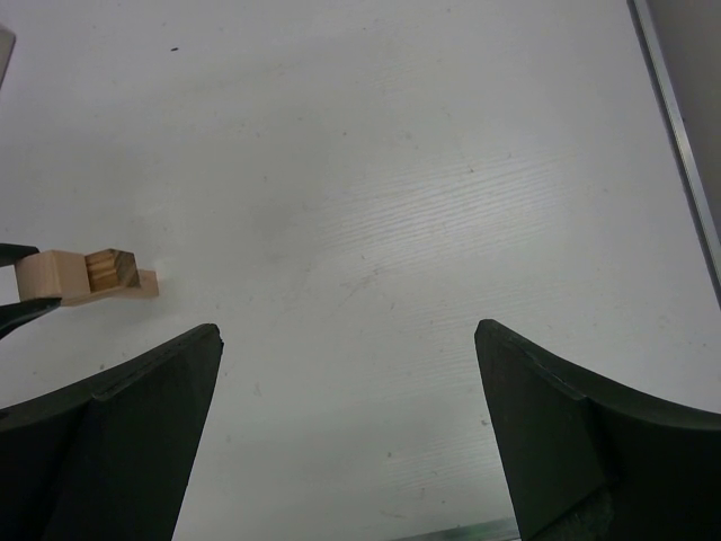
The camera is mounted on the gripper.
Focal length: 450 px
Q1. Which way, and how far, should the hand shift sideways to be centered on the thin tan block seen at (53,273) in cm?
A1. Left by 20.0 cm

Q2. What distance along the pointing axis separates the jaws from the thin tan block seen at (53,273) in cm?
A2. 10.9 cm

